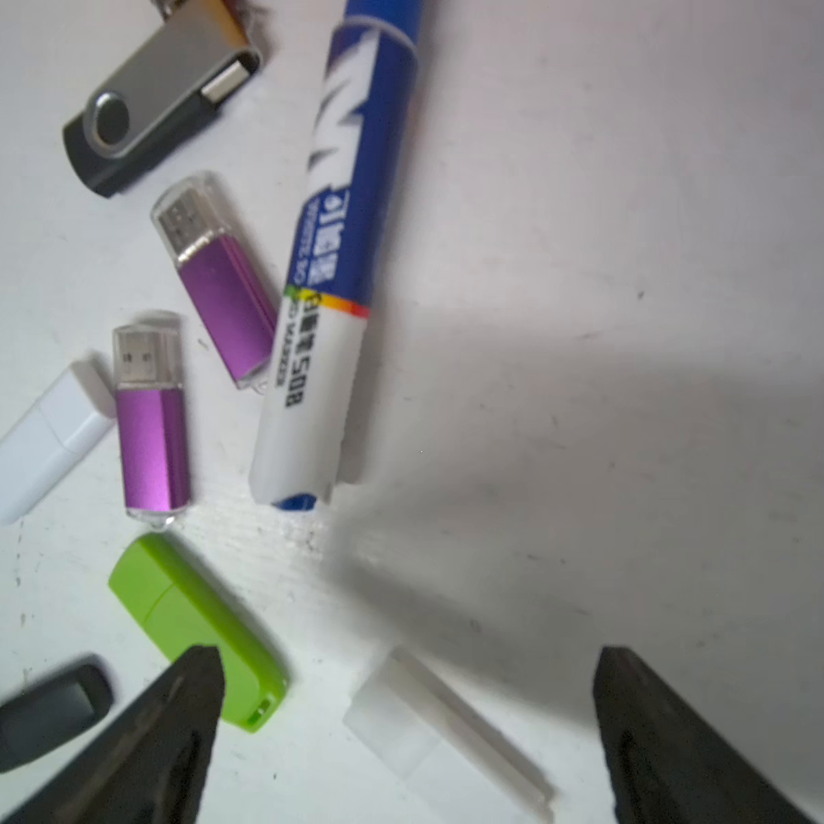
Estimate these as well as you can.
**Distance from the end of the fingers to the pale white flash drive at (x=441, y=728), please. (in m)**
0.033 metres.

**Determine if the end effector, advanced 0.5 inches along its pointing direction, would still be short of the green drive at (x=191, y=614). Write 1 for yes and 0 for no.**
1

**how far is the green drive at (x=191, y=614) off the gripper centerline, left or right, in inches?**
Left: 2.2 inches.

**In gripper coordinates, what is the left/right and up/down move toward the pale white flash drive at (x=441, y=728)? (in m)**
Right: 0.012 metres and down: 0.030 metres.

